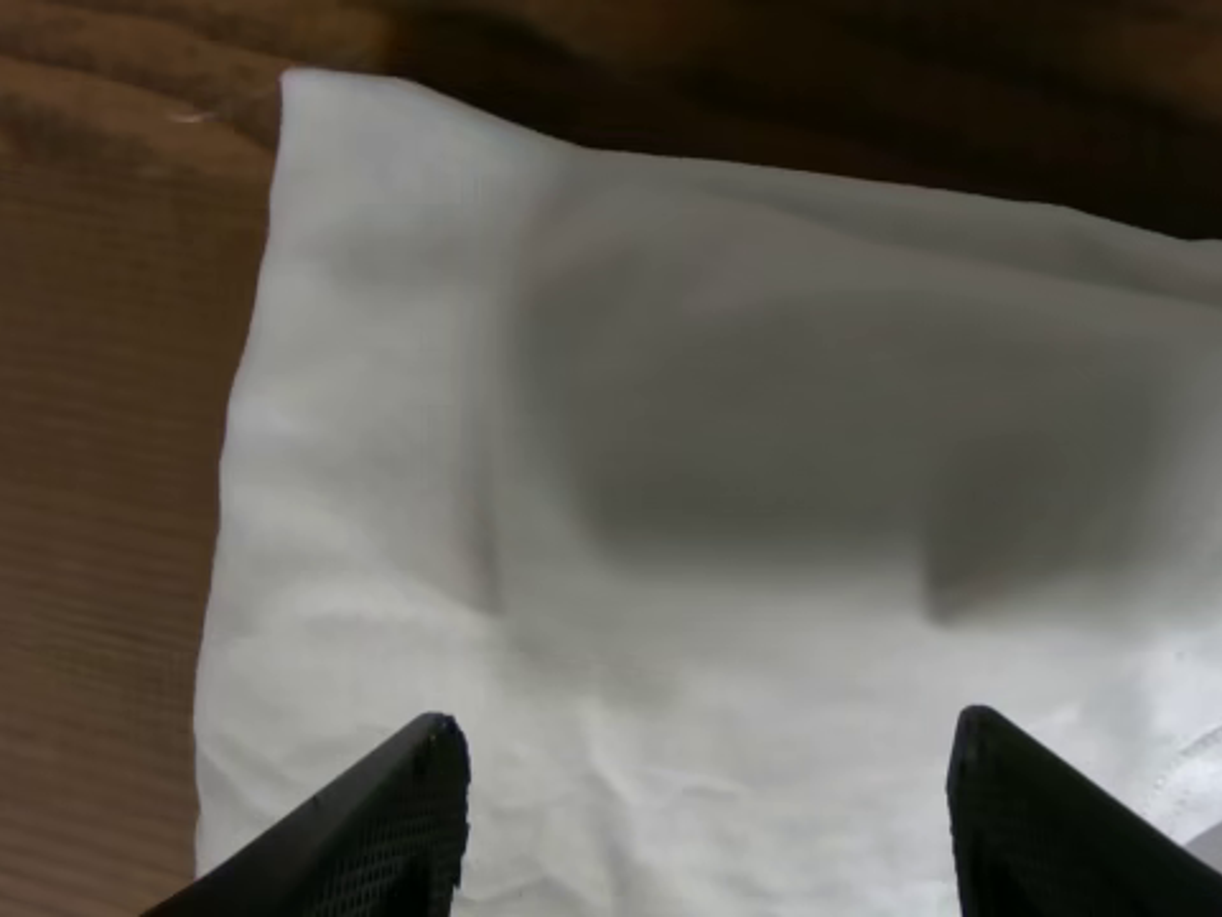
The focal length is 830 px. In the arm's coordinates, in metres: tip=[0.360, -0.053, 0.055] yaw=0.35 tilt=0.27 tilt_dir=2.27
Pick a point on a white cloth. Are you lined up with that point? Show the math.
White cloth: pixel (747, 462)
Going straight down, the gripper lands at: (711, 599)
Offset right in the image ≈ 0.006 m
Offset up in the image ≈ 0.025 m
Image right, in the arm's axes = (cos(yaw), sin(yaw)) = (cos(0.35), sin(0.35)) = (0.939, 0.343)
Image up, in the arm's axes = (-sin(yaw), cos(yaw)) = (-0.343, 0.939)
Move = offset right × image right + offset up × image up = 0.006 × (0.939, 0.343) + 0.025 × (-0.343, 0.939) = (-0.003, 0.026) m
New position = tip + move = (0.360, -0.053) + (-0.003, 0.026) = (0.357, -0.027) m
Distance to move = √((-0.003)² + 0.026²) = 0.026 m
Lined up (within 0.02 m)? 0.026 ≥ 0.02, so no
